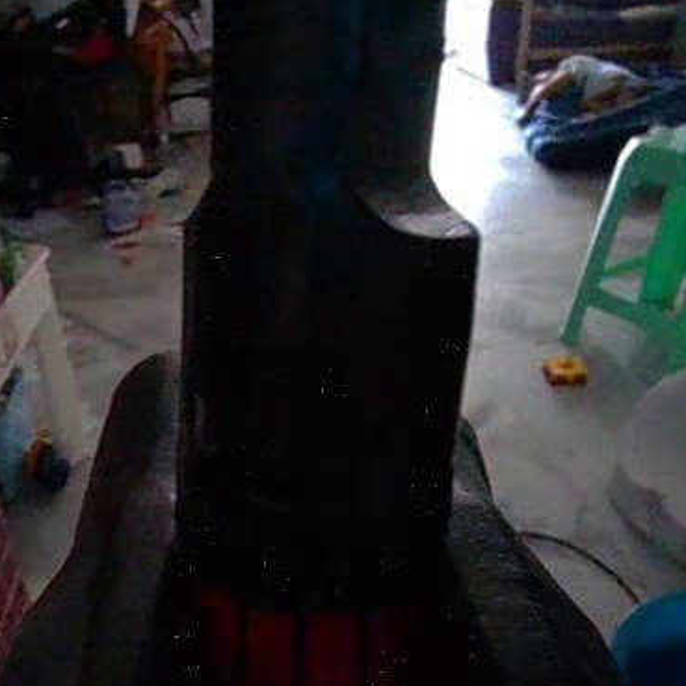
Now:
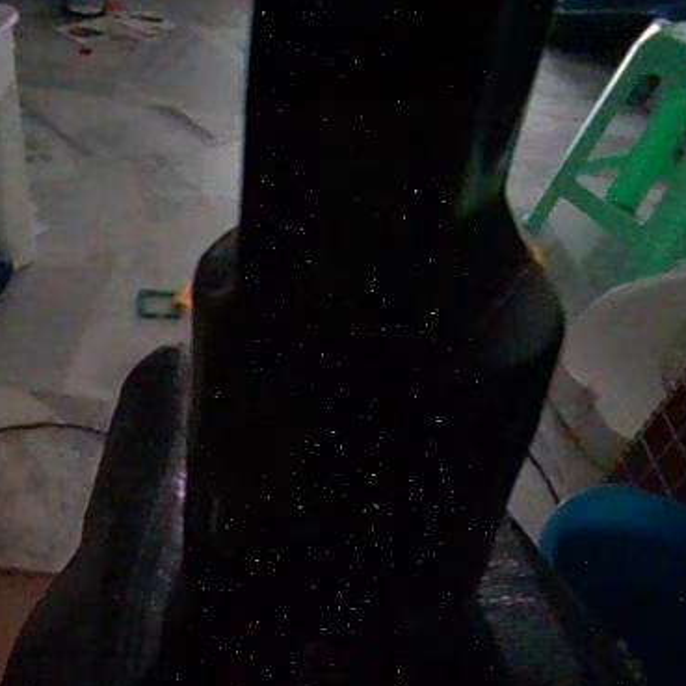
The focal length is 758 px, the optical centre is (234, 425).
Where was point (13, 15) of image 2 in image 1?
[45, 253]
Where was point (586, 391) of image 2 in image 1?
[652, 492]
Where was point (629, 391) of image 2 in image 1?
out of view
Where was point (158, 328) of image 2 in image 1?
hidden
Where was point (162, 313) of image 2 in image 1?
hidden
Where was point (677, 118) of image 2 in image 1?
out of view
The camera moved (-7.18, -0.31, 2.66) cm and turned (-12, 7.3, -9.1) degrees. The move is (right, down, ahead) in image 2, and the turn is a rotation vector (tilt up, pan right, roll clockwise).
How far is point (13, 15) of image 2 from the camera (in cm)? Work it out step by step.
Match in image 1: (45, 253)
Lens distortion: small
Corrected for the turn = (45, 253) rotated by (12, -7.3, 9.1) degrees = (-34, 24)
Disparity in x = -34 − 13 = -47 px
Pixels from centre = -34 − 234 = -268 px
Depth = (focal length × move right − pixels from centre × move ahead) / disparity = (758 × (-7.18) − (-268) × 2.66) / (-47) = (-5442.44 − (-712.88)) / (-47) = -4729.56 / (-47) = 100.6 cm
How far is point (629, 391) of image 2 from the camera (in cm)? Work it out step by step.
Match in image 1: out of view, so can't triangulate
Estimated depth ≈ 107.9 cm
